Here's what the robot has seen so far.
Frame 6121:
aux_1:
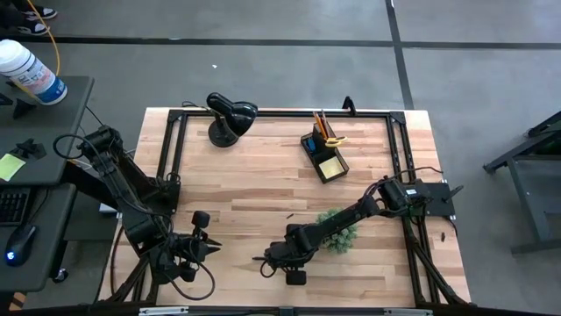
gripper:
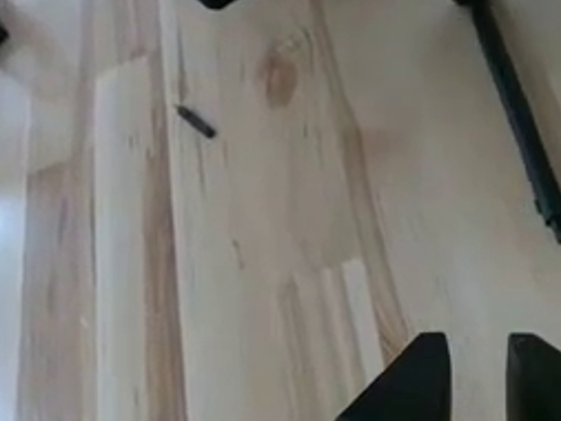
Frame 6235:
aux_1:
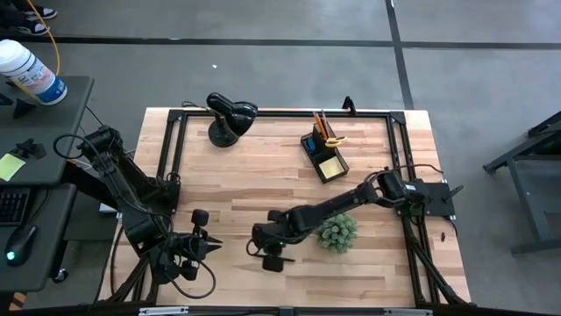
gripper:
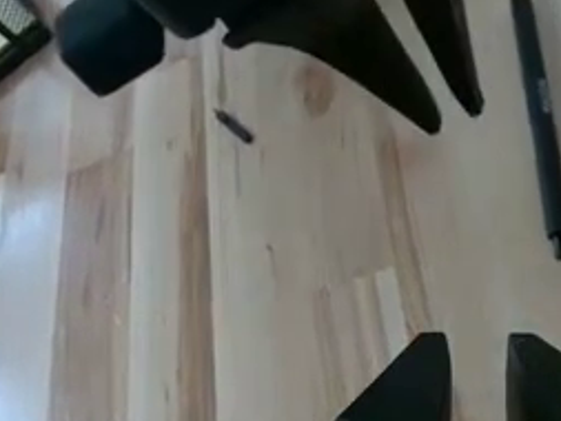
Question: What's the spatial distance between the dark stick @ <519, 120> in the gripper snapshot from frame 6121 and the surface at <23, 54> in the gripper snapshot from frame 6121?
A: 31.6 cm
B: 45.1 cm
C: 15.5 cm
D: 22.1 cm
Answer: A: 31.6 cm

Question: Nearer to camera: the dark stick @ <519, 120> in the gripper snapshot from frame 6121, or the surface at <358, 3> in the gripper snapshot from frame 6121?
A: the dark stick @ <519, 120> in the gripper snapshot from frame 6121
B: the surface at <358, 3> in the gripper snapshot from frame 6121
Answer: A: the dark stick @ <519, 120> in the gripper snapshot from frame 6121

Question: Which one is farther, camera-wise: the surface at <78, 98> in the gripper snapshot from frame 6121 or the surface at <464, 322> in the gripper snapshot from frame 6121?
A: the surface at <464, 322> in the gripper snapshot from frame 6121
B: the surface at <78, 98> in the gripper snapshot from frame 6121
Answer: B: the surface at <78, 98> in the gripper snapshot from frame 6121

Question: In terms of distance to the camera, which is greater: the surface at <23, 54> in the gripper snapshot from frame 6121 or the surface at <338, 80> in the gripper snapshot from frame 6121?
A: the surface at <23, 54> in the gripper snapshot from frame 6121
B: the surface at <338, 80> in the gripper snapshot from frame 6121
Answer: A: the surface at <23, 54> in the gripper snapshot from frame 6121

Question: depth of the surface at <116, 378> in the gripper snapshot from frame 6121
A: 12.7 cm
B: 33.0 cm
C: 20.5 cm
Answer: B: 33.0 cm

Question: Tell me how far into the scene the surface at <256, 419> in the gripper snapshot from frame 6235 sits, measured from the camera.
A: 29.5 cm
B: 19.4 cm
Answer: A: 29.5 cm

